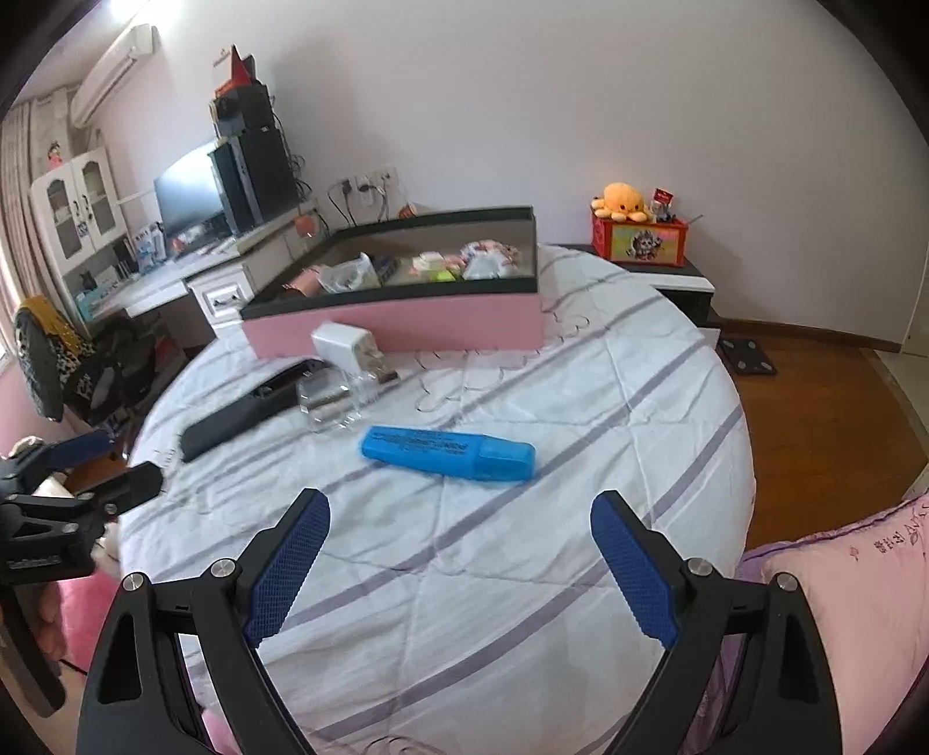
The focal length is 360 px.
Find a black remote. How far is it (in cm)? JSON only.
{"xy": [244, 416], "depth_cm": 24.5}
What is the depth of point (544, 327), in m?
0.284
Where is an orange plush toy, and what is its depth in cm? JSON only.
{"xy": [625, 201], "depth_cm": 94.1}
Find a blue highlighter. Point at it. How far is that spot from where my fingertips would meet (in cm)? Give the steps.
Where the fingertips would meet: pixel (460, 497), depth ≈ 12.9 cm
Blue highlighter: pixel (447, 452), depth ≈ 18.9 cm
Forward = object depth − fingertip depth = 18.9 − 12.9 = 6.0 cm
Right of the fingertips ≈ -0.6 cm
Down from the fingertips ≈ -0.8 cm
Distance = √(forward² + right² + down²) = √(6.0² + (-0.6)² + (-0.8)²) = 6.1 cm
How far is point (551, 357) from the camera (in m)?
0.252
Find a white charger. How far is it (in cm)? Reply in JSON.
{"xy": [343, 346], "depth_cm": 25.2}
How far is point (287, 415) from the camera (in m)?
0.251
